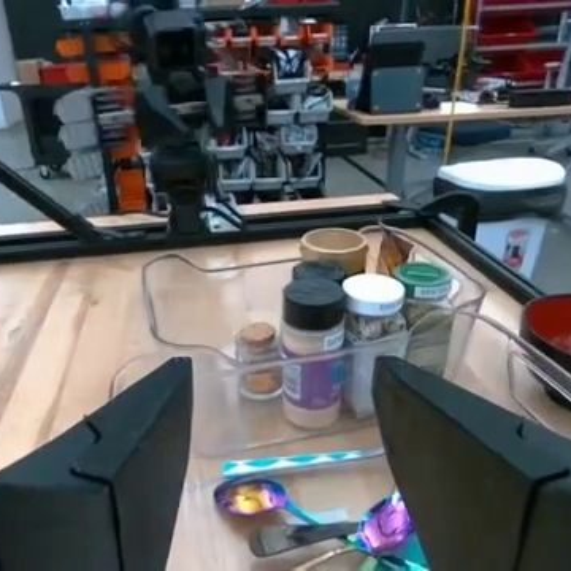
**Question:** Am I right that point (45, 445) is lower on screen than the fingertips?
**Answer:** yes

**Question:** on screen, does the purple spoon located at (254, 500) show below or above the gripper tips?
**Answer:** below

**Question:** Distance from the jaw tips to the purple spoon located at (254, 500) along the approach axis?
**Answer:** about 16.6 centimetres

